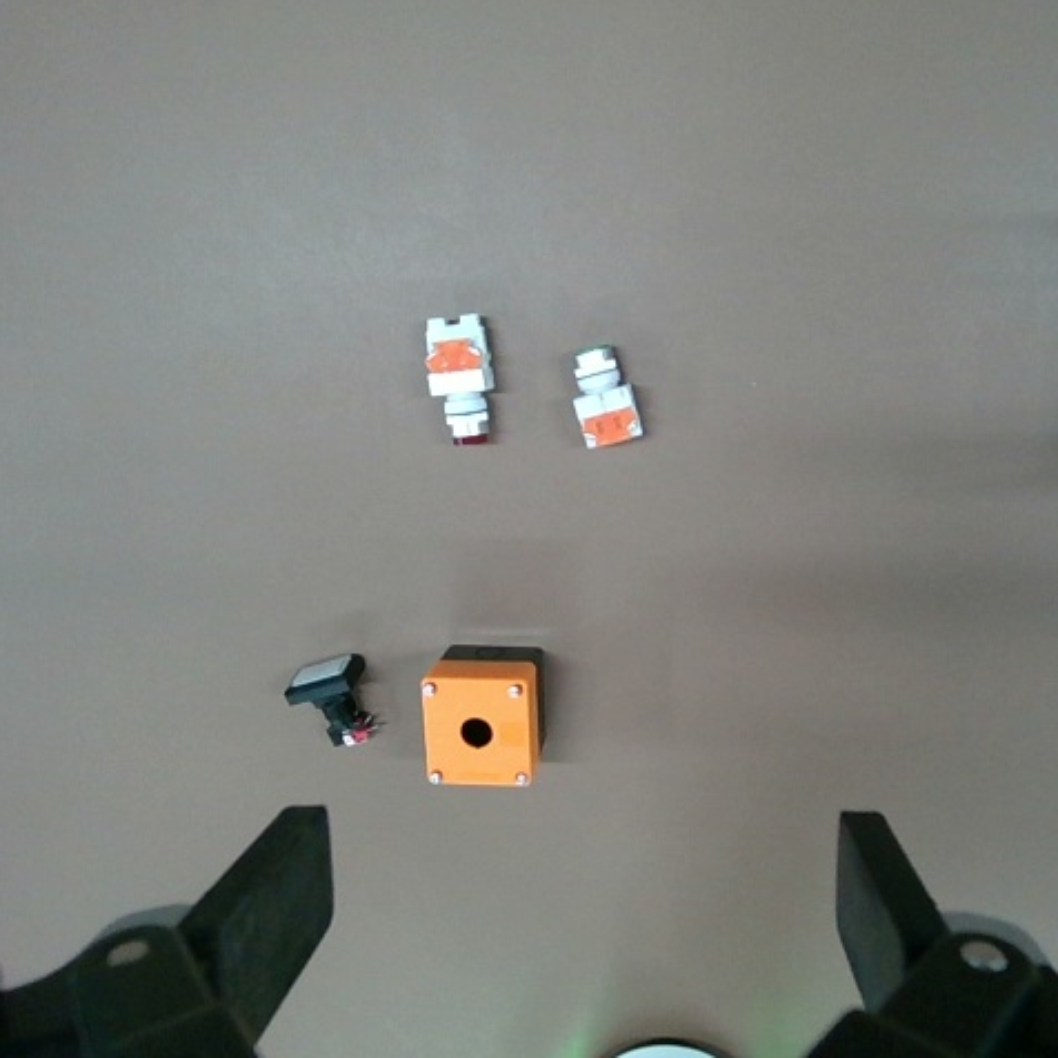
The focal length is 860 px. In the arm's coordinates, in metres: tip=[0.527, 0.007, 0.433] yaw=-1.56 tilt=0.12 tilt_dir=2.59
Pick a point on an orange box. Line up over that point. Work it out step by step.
Orange box: pixel (485, 730)
Going straight down, the gripper lands at: (663, 506)
Gap right in the image: about -0.122 m
Gap up in the image: about -0.147 m
Image right, in the arm's axes = (cos(yaw), sin(yaw)) = (cos(-1.56), sin(-1.56)) = (0.011, -1.000)
Image up, in the arm's axes = (-sin(yaw), cos(yaw)) = (1.000, 0.011)
Move = gap right * image right + gap up * image up = -0.122 * (0.011, -1.000) + (-0.147) * (1.000, 0.011) = (-0.148, 0.120) m
New position = tip + move = (0.527, 0.007) + (-0.148, 0.120) = (0.379, 0.127) m
Length of the move = sqrt((-0.148)^2 + 0.120^2) = 0.191 m
Lined up before the move (within 0.02 m)? 0.191 >= 0.02, so no
